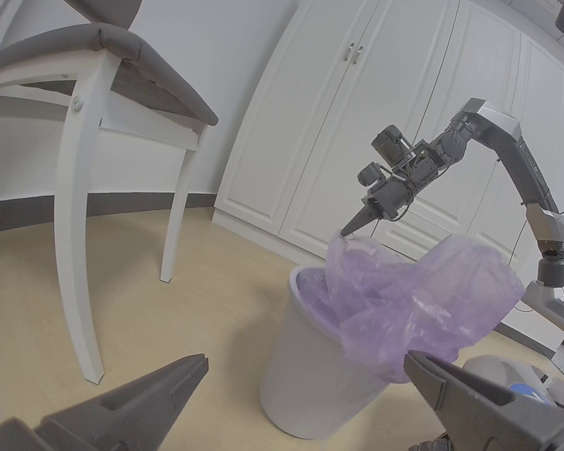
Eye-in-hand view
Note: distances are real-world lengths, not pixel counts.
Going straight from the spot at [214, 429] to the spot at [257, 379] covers 13.4 cm.
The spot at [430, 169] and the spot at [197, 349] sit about 55.8 cm from each other.
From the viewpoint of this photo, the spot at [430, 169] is 32.0 cm away.
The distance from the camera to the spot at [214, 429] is 22.7 cm.
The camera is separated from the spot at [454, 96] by 70.8 cm.
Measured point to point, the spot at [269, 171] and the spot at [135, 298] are 78.3 cm apart.
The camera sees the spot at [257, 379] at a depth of 34.8 cm.
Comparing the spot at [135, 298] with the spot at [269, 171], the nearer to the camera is the spot at [135, 298].
